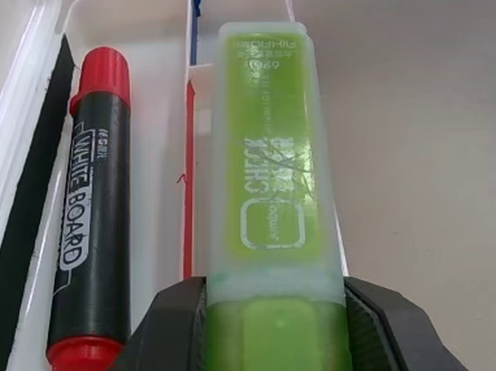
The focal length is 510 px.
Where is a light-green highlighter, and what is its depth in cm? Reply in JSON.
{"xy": [270, 248], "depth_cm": 9.3}
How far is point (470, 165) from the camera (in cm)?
15.7
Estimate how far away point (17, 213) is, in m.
0.144
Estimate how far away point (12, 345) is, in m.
0.132
